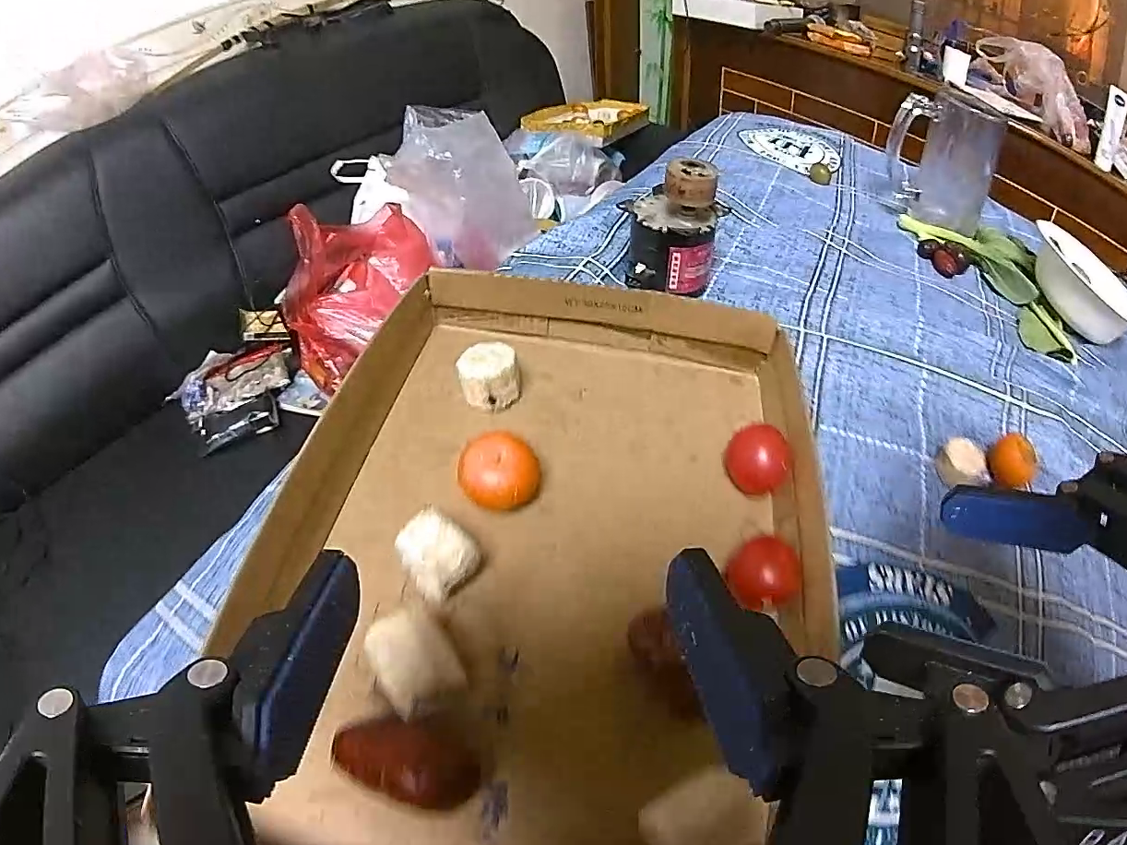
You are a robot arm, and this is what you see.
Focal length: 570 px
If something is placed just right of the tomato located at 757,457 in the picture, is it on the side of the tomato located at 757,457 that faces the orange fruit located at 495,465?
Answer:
no
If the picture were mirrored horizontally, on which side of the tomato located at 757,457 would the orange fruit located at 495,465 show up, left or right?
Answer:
right
